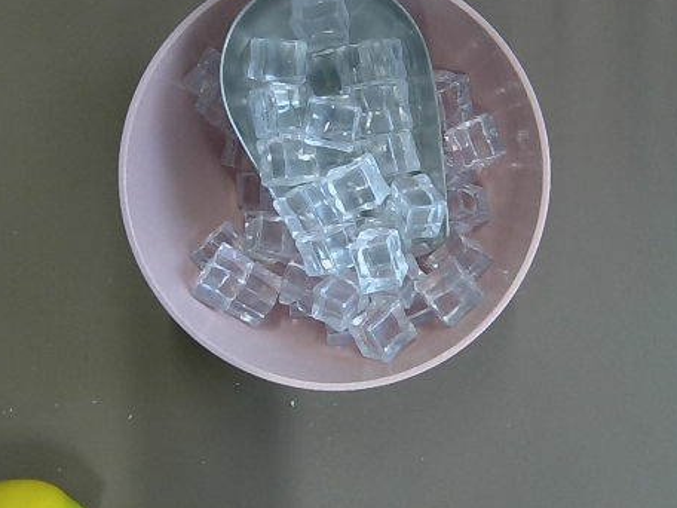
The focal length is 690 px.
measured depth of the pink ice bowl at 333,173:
32 cm
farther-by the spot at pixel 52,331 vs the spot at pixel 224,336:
9 cm
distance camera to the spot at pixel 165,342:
42 cm
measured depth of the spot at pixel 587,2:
40 cm
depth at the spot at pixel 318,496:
42 cm
